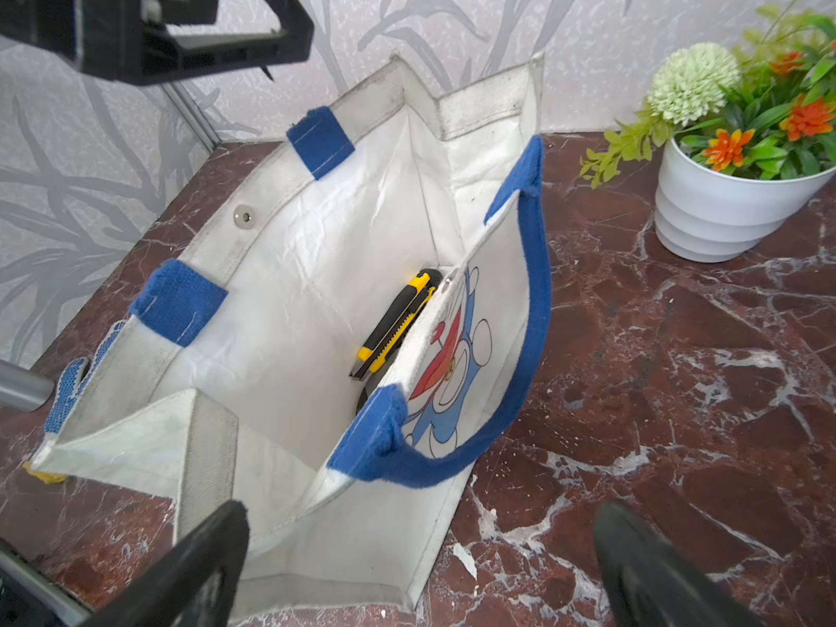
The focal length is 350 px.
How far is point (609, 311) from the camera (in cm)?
38.0
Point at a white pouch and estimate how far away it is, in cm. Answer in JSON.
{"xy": [208, 410], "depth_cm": 15.6}
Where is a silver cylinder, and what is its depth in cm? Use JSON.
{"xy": [16, 382], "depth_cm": 48.1}
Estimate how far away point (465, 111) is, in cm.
23.3
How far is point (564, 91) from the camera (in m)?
0.537
